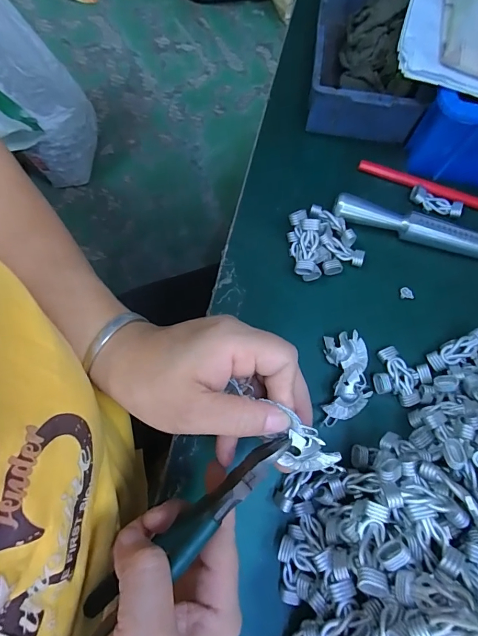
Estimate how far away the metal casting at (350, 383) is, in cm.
28.5
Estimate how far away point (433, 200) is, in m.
0.32
